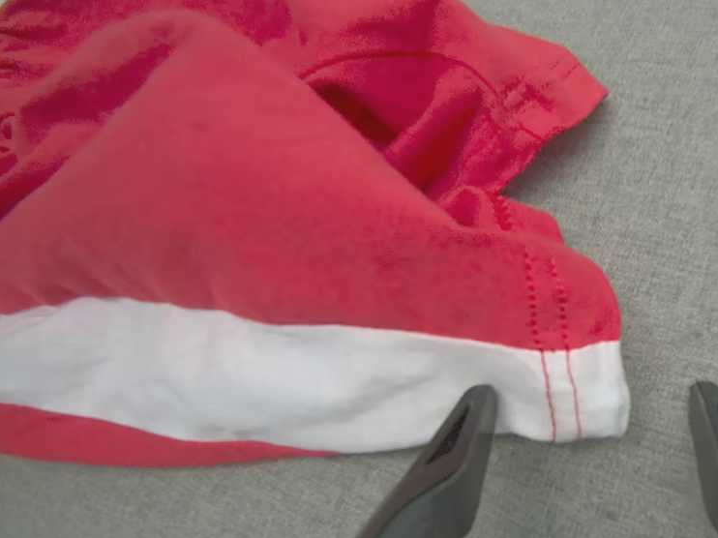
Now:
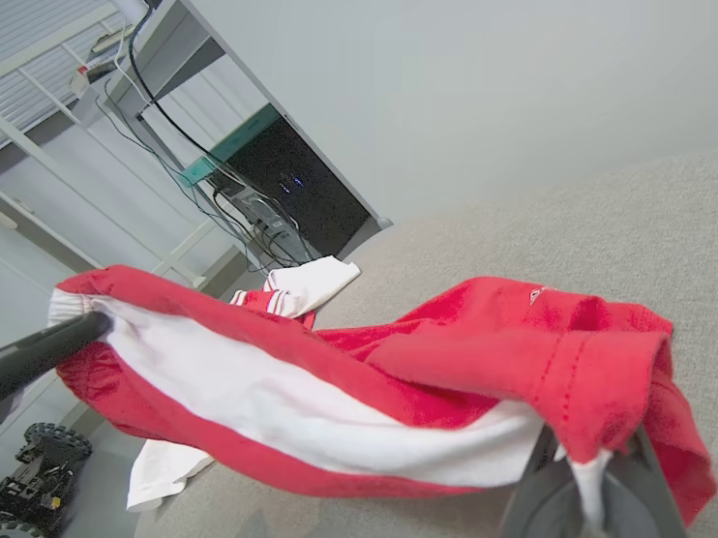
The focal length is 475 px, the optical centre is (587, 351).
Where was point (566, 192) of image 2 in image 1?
out of view
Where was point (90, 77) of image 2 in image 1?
out of view
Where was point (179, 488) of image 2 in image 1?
out of view
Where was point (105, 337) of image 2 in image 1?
out of view
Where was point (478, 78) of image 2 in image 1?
out of view
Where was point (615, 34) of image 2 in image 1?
out of view
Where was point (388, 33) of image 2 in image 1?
out of view
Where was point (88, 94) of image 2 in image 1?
out of view
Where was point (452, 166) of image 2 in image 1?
out of view
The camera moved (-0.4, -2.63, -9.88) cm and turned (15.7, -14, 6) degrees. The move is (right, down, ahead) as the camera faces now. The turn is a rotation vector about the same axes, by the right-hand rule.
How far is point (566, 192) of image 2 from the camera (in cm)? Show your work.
Match in image 1: out of view, so can't triangulate
Estimated depth ≈ 46.4 cm
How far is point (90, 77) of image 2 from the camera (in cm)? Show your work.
Match in image 1: out of view, so can't triangulate
Estimated depth ≈ 114.1 cm
